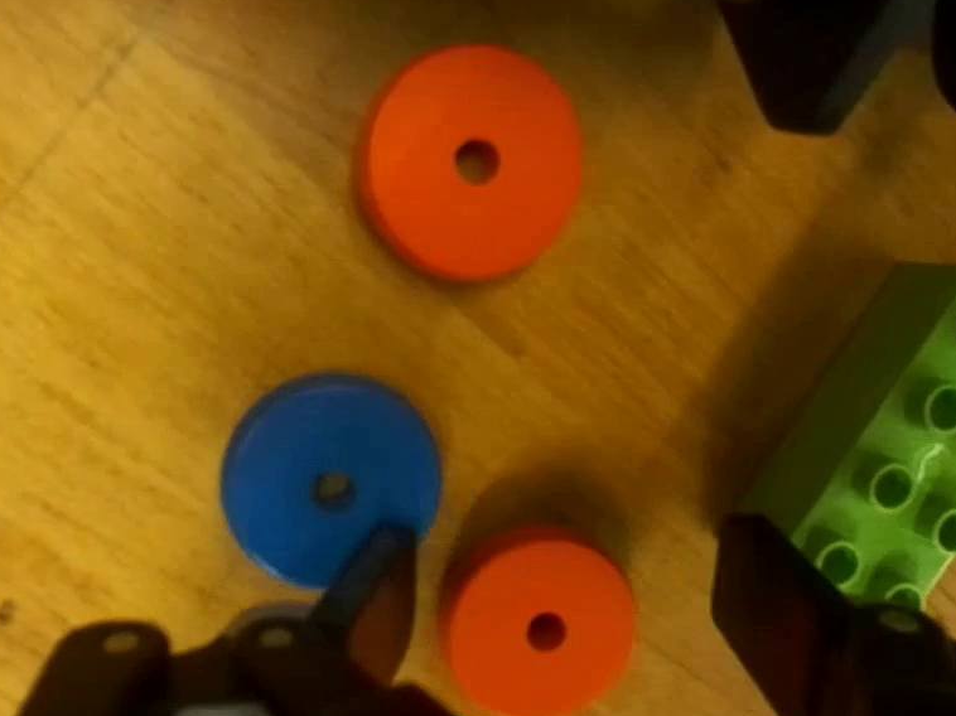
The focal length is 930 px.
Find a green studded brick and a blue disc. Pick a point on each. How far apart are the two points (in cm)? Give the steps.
Green studded brick: pixel (920, 450), depth ≈ 15.3 cm
Blue disc: pixel (290, 482), depth ≈ 15.1 cm
Offset in the image plane ≈ 10.4 cm
Depth offset = 15.3 - 15.1 = 0.2 cm
Straight-line distance = √(offset in the image plane² + depth offset²) = √(10.4² + 0.2²) = 10.4 cm
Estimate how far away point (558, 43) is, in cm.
15.2
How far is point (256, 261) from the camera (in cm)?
15.1
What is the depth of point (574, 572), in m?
0.160
